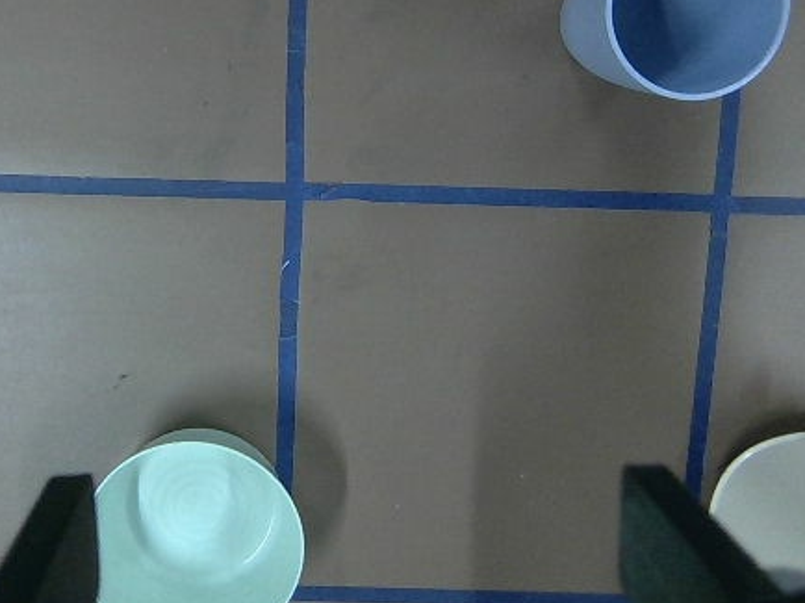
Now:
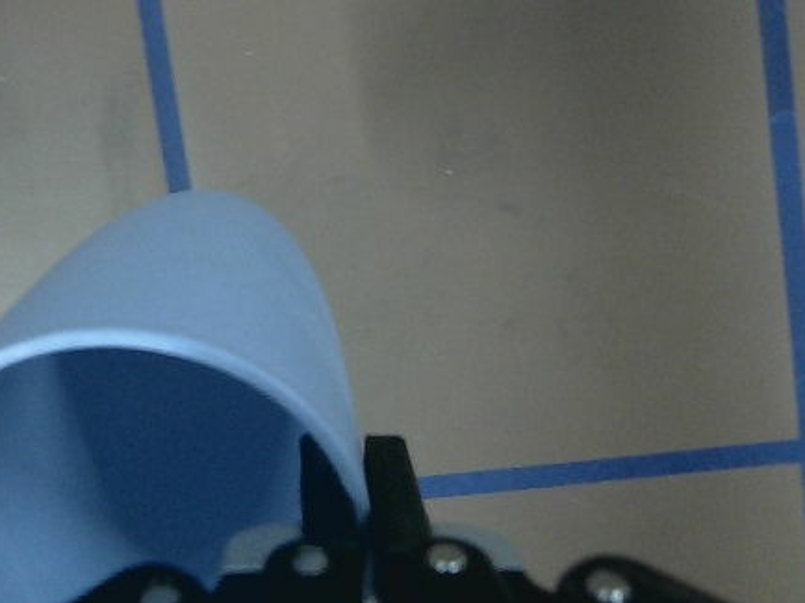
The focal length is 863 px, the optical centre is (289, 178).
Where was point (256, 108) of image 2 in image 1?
out of view
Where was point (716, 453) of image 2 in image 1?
[657, 199]
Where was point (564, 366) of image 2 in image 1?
[561, 116]
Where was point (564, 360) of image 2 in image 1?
[562, 112]
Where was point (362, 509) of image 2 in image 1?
on the gripper
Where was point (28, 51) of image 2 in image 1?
out of view
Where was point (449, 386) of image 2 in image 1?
[475, 120]
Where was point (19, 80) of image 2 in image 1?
out of view
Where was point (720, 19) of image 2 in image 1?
out of view
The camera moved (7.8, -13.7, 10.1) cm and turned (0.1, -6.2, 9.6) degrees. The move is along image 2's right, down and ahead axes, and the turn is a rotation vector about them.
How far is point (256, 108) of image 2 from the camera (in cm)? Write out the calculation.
Match in image 1: out of view, so can't triangulate
Estimated depth ~ 34.6 cm
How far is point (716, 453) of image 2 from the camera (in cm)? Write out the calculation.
Match in image 1: (657, 199)
Lens distortion: small
Without the rotation = (657, 199) rotated by (-0.1, 6.2, -9.6) degrees = (771, 129)
Disparity in y = 129 - 453 = -324 px
Pixels from centre = 129 - 178 = -49 px
Depth = (focal length * move down - pixels from centre * move ahead) / disparity = (863 * (-13.7) - (-49) * 10.1) / (-324) = (-11823.1 - (-494.9)) / (-324) = -11328.2 / (-324) = 35.0 cm
